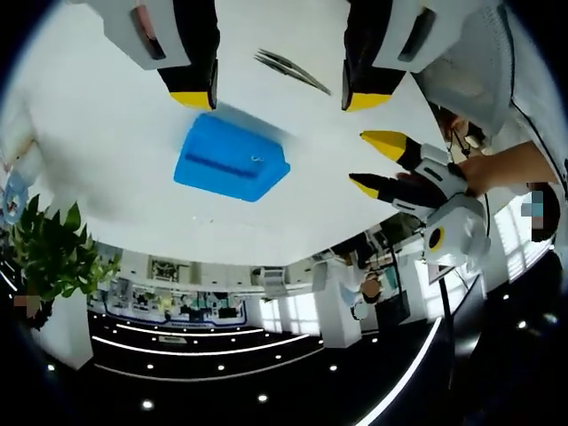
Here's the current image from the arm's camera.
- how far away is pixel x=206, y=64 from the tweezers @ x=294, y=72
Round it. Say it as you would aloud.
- Nineteen centimetres
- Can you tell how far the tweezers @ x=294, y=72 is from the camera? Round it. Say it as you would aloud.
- Twenty-one centimetres
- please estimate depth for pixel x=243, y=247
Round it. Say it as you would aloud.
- Seventy-nine centimetres
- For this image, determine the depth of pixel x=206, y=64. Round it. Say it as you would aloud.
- Six centimetres
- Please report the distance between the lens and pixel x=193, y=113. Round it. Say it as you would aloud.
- Twenty-four centimetres
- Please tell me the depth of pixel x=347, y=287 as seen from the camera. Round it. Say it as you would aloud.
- Two hundred one centimetres
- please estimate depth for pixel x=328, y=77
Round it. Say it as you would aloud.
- Twenty-two centimetres
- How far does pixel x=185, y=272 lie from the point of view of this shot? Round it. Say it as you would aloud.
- Three hundred fifty-three centimetres
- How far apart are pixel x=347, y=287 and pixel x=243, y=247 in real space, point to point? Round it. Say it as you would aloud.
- One hundred seventy-eight centimetres
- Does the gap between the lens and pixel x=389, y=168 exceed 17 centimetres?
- Yes
